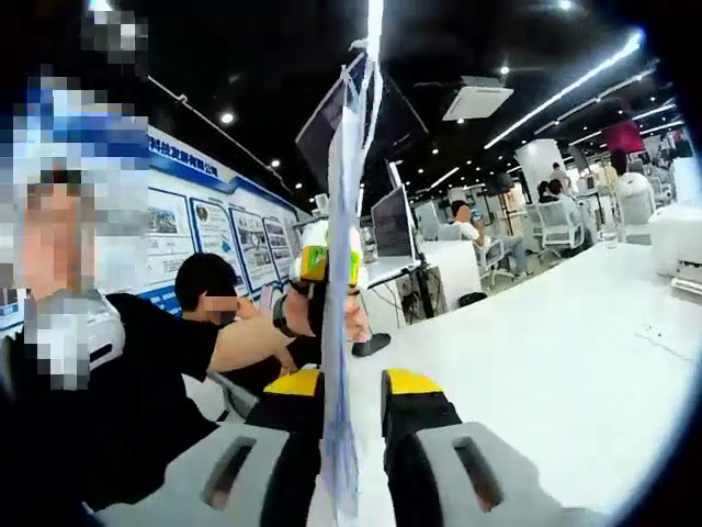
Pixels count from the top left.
Query: checking depth order, pixel 546,306 or pixel 218,129 nearer the camera?
Result: pixel 546,306
Query: For pixel 414,258 and pixel 399,340, which is farther from the camera?
Result: pixel 414,258
Query: Depth estimate for pixel 304,78, please. Give it in centimeters.
Result: approx. 181.9 cm
Query: Which of pixel 332,134 and pixel 457,448 is the camera farther from?
Result: pixel 332,134
Query: What is the distance between pixel 457,448 and pixel 304,78, measured point to point (centimeters)?
Result: approx. 277.0 cm
